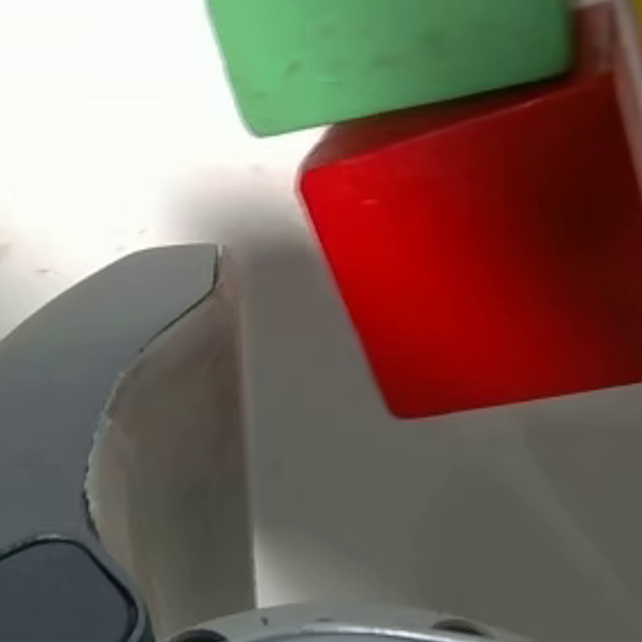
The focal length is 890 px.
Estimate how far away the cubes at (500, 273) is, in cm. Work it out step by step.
Real size ~ 4.0 cm
Opposite edges: (455, 104), (534, 398)
Size in pixels = sqrt((534 - 455)**2 + (398 - 104)**2) = 304 px
Depth = focal length * real size / size in pixels = 890 * 4.0 / 304 = 11.7 cm
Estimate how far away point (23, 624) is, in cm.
6.8
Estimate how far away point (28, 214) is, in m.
0.184
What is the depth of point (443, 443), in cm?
17.8
